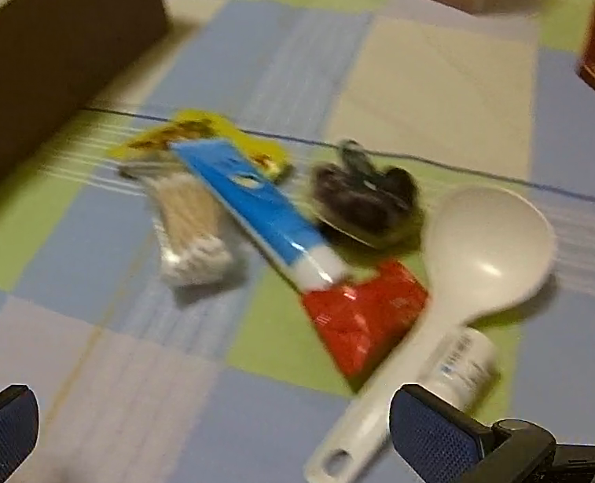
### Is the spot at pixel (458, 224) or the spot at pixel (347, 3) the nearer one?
the spot at pixel (458, 224)

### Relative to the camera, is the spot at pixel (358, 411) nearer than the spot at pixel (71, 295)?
yep

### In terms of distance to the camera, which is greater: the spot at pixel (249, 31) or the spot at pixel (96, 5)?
the spot at pixel (249, 31)

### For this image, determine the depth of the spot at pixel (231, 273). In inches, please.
roughly 13.2 inches

